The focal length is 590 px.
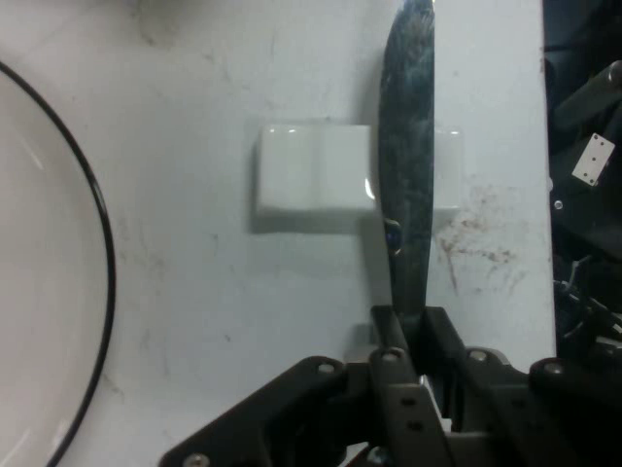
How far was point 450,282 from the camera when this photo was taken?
20.8 centimetres

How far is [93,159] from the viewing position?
0.208 meters

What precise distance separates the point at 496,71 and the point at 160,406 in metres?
0.168

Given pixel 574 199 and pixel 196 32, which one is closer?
pixel 196 32

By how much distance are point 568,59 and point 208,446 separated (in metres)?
0.617

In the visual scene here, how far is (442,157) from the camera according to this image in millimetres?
196

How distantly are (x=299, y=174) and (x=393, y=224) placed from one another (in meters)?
0.036

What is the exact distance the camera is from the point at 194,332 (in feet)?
0.666

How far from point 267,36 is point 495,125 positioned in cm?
8.9

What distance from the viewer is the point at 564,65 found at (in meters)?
0.608

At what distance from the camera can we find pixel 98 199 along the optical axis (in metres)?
0.184

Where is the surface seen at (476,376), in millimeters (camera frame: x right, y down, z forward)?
(36, 31, 128)

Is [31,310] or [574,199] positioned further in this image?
[574,199]

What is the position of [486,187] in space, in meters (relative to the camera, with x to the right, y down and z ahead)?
(0.063, -0.016, 0.212)

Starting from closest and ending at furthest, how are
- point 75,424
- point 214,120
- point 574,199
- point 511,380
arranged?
point 511,380 → point 75,424 → point 214,120 → point 574,199

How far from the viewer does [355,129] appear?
0.196 meters

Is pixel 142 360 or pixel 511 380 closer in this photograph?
pixel 511 380

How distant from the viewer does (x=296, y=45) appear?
0.712 feet

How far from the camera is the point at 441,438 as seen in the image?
0.100m

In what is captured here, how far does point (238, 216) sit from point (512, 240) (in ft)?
0.320

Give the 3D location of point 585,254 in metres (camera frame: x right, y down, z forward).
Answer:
(0.240, 0.019, 0.520)

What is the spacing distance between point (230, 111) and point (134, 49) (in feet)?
0.136

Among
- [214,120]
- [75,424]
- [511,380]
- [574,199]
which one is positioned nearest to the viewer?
[511,380]
